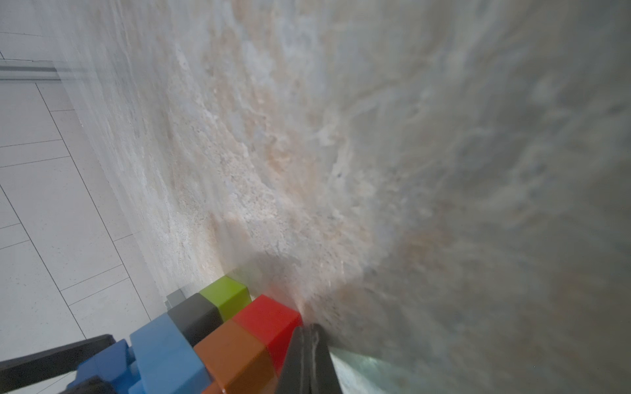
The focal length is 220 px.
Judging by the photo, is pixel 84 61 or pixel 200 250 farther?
pixel 84 61

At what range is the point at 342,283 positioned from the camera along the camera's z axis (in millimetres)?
75

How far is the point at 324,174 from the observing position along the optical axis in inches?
2.54

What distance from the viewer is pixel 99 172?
591mm

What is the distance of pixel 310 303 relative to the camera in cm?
9.3

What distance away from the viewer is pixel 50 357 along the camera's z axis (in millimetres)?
132

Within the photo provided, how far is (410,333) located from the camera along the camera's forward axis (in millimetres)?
62

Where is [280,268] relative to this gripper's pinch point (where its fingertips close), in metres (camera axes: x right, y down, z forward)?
(-0.012, -0.025, 0.005)

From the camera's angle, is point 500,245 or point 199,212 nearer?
point 500,245

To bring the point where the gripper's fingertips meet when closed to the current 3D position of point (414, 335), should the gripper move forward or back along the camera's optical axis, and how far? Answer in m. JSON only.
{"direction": "back", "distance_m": 0.034}

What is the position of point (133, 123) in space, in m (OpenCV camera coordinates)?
(-0.152, -0.069, 0.194)

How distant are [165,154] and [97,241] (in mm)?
622

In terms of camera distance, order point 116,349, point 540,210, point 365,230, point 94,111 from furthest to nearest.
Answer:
1. point 94,111
2. point 116,349
3. point 365,230
4. point 540,210

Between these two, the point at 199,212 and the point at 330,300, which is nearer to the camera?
the point at 330,300

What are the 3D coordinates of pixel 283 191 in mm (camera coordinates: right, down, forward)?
(-8, -5, 80)

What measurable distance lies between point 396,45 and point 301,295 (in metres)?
0.09

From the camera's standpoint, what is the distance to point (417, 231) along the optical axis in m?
0.05

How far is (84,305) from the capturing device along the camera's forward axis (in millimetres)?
554

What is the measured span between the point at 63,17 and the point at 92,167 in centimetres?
46.1

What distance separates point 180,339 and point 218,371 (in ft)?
0.10

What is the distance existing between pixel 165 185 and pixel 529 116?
0.22 metres

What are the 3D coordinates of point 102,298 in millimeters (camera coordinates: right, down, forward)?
(-530, 221, 576)

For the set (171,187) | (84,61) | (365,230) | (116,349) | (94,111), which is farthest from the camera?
(94,111)

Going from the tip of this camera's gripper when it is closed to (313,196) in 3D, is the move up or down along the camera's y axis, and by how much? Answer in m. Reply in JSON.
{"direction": "up", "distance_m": 0.054}

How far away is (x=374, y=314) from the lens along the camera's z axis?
70 millimetres

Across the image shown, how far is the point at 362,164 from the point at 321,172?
0.045 ft

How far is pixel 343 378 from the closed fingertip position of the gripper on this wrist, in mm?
24
